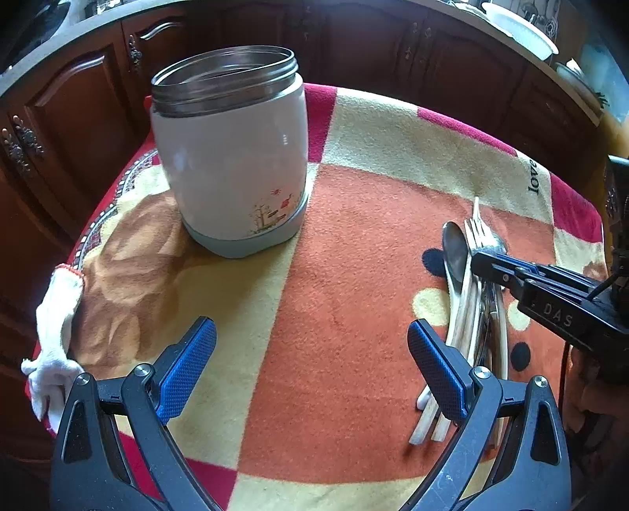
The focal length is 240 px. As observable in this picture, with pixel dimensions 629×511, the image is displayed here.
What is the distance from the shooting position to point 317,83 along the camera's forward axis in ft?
2.499

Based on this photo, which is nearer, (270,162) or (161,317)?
(270,162)

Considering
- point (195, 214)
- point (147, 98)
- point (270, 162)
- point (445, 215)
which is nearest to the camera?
point (270, 162)

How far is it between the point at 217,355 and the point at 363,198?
0.581 ft

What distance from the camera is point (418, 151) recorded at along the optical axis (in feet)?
0.751

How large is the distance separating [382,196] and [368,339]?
13.4 centimetres

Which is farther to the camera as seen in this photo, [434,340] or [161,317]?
[161,317]

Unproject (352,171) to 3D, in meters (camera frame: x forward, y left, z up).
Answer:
(0.227, -0.041, 0.086)

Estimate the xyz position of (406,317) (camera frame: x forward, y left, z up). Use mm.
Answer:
(163, -69, -43)

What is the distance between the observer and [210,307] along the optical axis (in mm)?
156

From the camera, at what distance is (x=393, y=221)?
205 millimetres

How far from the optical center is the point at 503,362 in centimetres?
13.5

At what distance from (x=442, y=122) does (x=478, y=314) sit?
0.218 metres

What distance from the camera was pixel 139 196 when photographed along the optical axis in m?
0.208

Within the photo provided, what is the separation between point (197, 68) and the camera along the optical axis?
109 mm

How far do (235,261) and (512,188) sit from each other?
1.089 feet

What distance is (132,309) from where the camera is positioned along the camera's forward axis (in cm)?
14.8
